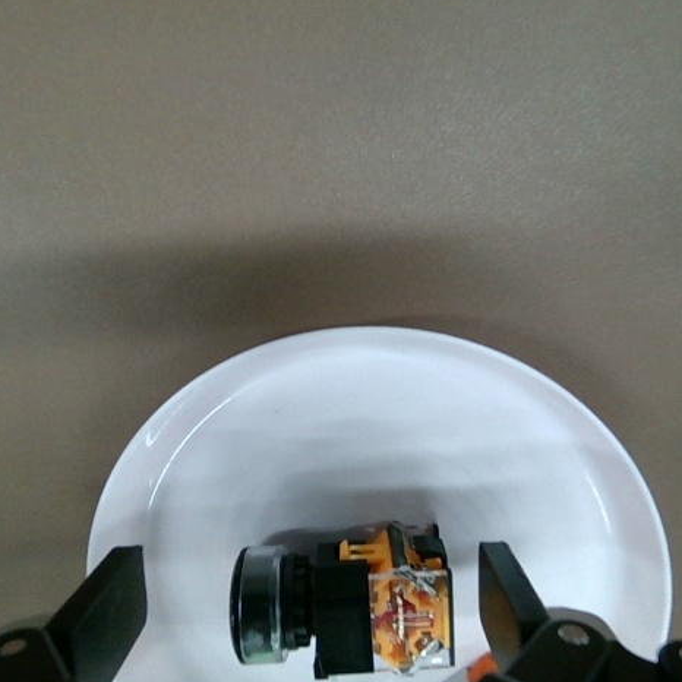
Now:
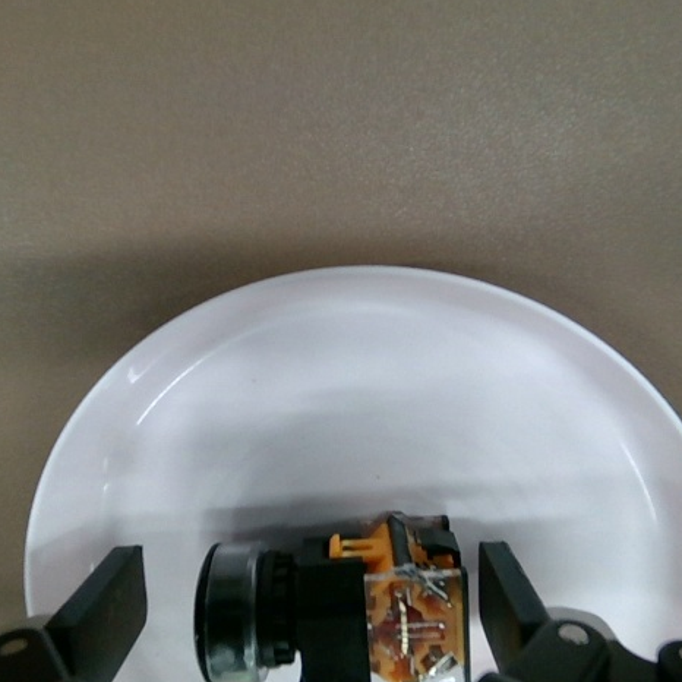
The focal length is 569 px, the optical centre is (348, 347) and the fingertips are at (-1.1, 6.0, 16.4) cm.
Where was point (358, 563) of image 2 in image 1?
[363, 565]
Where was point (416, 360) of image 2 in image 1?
[411, 396]
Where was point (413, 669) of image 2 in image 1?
[408, 651]
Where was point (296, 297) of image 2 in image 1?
[312, 347]
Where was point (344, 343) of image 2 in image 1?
[352, 383]
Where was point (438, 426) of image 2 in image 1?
[429, 449]
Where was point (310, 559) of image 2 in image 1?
[324, 561]
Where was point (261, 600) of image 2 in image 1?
[284, 594]
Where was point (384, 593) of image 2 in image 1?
[384, 589]
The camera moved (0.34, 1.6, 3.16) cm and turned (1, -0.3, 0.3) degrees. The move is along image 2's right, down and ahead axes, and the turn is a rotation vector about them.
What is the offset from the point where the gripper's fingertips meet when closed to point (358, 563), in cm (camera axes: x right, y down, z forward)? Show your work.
In image 1: (363, 565)
Lens distortion: small
With the camera's turn undone = (363, 565) rotated by (-1, 0.3, -0.3) degrees = (367, 576)
Parallax in y = 576 - 563 = 13 px
Pixels from centre = 576 - 347 = 229 px
Depth = (focal length * move down - pixels from centre * move ahead) / parallax = (569 * 1.6 - 229 * 3.16) / 13 = (910.4 - 723.64) / 13 = 186.76 / 13 = 14.4 cm
Right of the camera = (x - centre x) * depth / focal length = (358 - 348) * 14.4 / 569 = 0.3 cm
Down from the camera = (y - centre y) * depth / focal length = (563 - 347) * 14.4 / 569 = 5.5 cm
From the fingertips = (right, down, depth) - fingertips = (0.3, 5.5, 14.4) - (-1.1, 6.0, 16.4) = (1.4, -0.5, -2.0) cm
If I closed now, would that point be between the fingertips? yes
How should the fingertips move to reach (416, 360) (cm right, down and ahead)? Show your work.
In image 1: (411, 396)
Lens distortion: small
With the camera's turn undone = (411, 396) rotated by (-1, 0.3, -0.3) degrees = (414, 406)
Parallax in y = 406 - 360 = 46 px
Pixels from centre = 406 - 347 = 59 px
Depth = (focal length * move down - pixels from centre * move ahead) / parallax = (569 * 1.6 - 59 * 3.16) / 46 = (910.4 - 186.44) / 46 = 723.96 / 46 = 15.7 cm
Right of the camera = (x - centre x) * depth / focal length = (416 - 348) * 15.7 / 569 = 1.9 cm
Down from the camera = (y - centre y) * depth / focal length = (360 - 347) * 15.7 / 569 = 0.4 cm
From the fingertips = (right, down, depth) - fingertips = (1.9, 0.4, 15.7) - (-1.1, 6.0, 16.4) = (3.0, -5.6, -0.7) cm
If I closed now, would that point be between the fingertips? no
